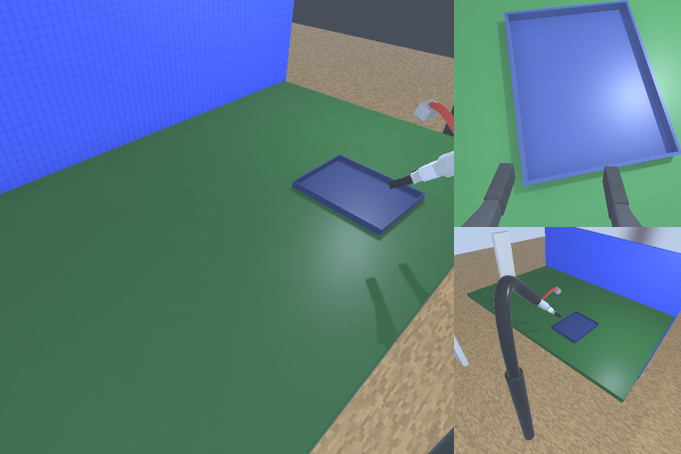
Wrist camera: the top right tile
Operator: distance from the spot at pixel <576, 119> to the spot at pixel <522, 114>?
A) 7.6 cm
B) 14.8 cm
Robot: A
Operator: How much distance separates the camera from the spot at pixel <487, 126>?
A) 27.1 cm
B) 58.2 cm
Robot: A
Operator: Is the spot at pixel <538, 199> nearer to the point the photo was taken from than the tray @ <584, 91>?
A) Yes
B) No
Robot: A
